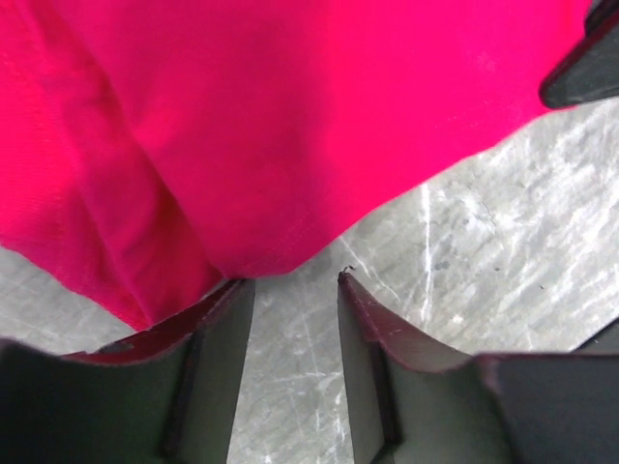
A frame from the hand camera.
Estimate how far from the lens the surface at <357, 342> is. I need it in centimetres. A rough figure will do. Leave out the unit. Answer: 8
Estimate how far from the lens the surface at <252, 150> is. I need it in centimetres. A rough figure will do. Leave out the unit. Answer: 12
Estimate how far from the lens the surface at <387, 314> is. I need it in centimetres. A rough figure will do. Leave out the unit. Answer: 10
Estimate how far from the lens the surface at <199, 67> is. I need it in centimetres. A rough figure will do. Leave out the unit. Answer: 10
